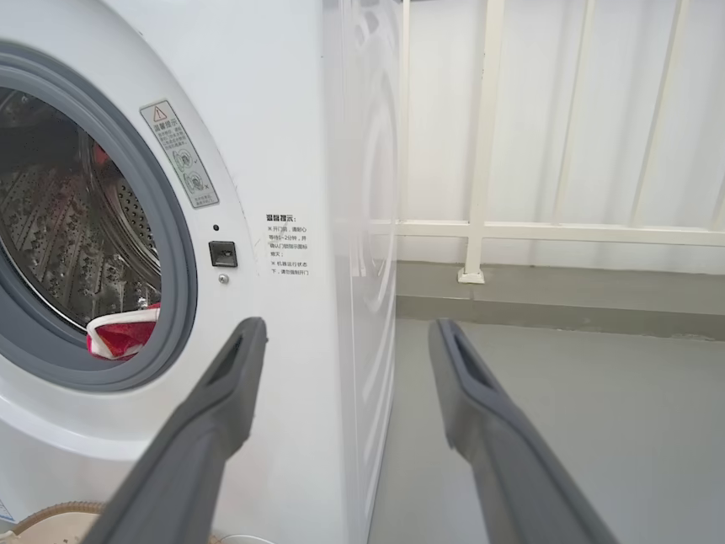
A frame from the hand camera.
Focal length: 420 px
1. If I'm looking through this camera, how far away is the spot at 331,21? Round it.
26 centimeters
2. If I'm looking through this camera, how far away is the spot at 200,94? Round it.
27 centimeters
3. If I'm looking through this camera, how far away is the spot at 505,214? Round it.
124 centimeters
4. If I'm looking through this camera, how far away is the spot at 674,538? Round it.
58 centimeters
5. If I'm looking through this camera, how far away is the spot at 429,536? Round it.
59 centimeters
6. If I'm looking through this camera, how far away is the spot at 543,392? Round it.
89 centimeters
